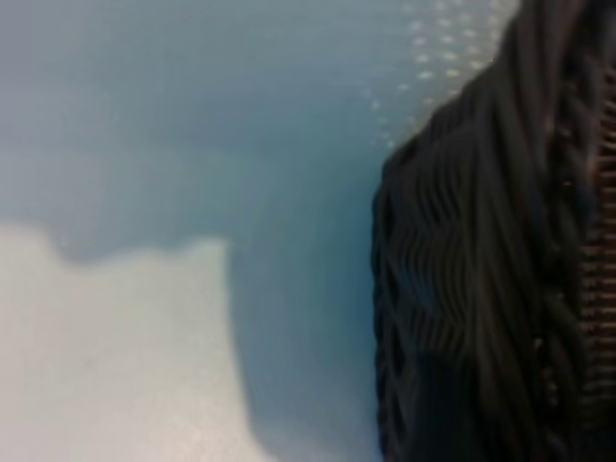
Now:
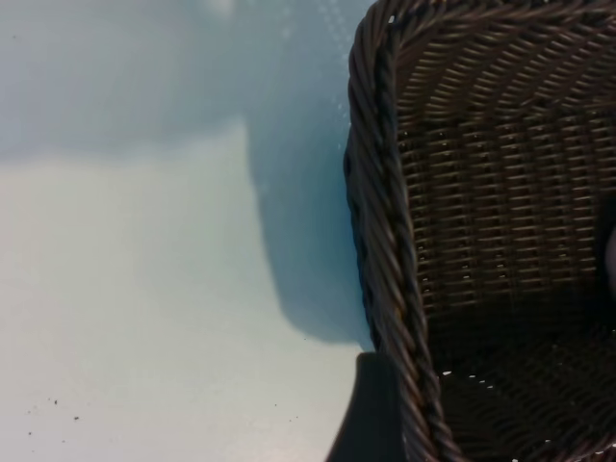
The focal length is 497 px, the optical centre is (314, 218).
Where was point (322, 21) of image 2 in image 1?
out of view
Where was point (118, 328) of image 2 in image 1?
out of view
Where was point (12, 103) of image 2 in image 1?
out of view
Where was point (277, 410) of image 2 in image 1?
out of view
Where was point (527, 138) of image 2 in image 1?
out of view
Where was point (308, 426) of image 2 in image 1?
out of view
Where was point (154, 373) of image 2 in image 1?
out of view
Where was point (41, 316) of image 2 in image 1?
out of view
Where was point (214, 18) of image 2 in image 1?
out of view
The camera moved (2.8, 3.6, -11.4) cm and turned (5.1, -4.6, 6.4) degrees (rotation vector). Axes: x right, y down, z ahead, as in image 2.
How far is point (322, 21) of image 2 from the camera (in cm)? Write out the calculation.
Match in image 1: out of view, so can't triangulate
Estimated depth ≈ 24.6 cm
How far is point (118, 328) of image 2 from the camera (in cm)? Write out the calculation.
Match in image 1: out of view, so can't triangulate
Estimated depth ≈ 21.4 cm
